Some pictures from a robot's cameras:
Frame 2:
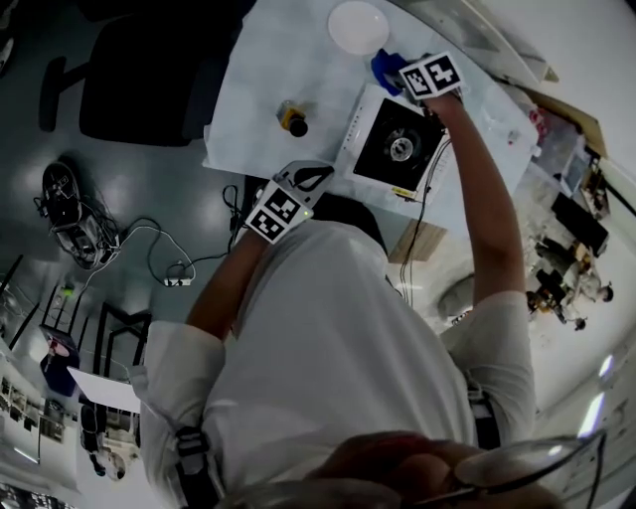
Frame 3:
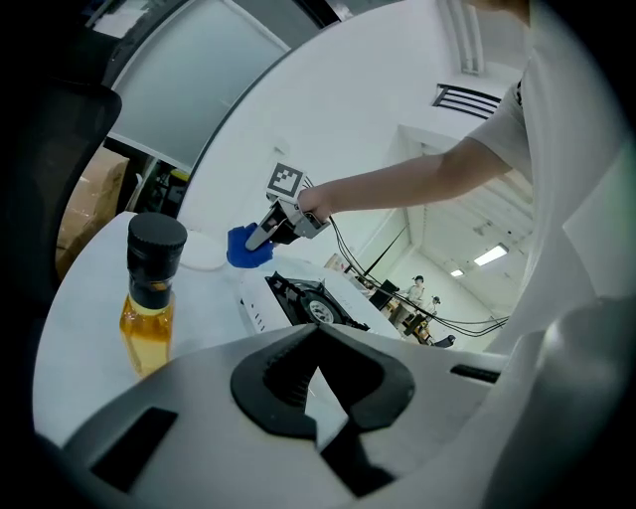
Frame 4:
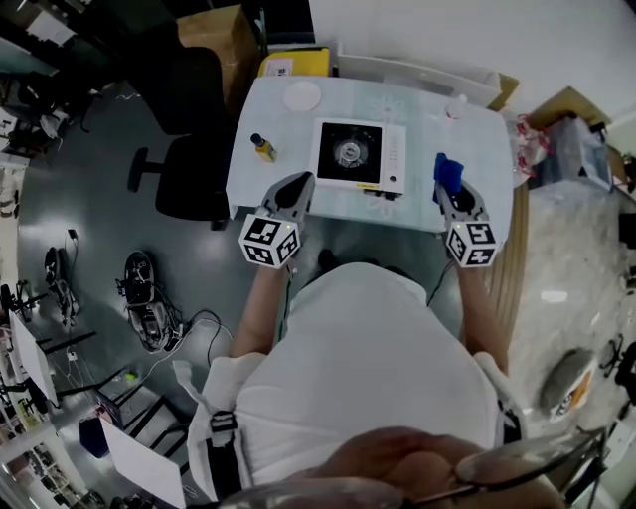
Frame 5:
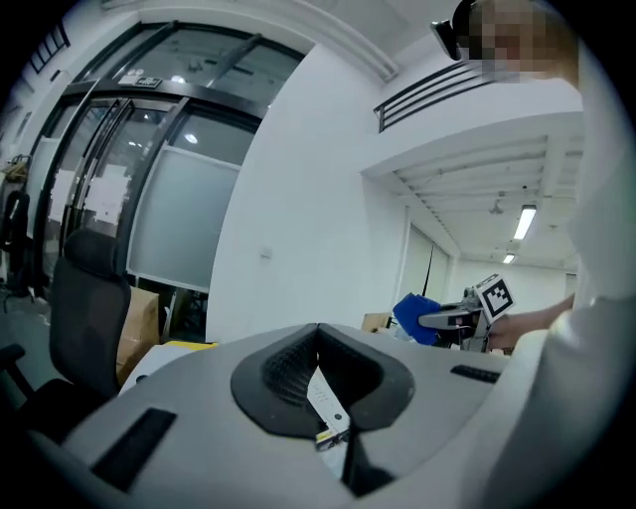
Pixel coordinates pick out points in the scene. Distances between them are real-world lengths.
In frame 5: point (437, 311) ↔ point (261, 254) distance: 112.2 centimeters
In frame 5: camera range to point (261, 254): 114.1 centimeters
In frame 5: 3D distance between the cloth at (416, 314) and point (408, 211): 237.0 centimeters
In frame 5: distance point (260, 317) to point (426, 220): 306.3 centimeters
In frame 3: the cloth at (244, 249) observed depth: 30.3 centimeters
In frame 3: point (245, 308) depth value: 30.2 centimeters
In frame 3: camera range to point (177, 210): 77.7 centimeters
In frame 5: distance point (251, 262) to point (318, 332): 112.1 centimeters
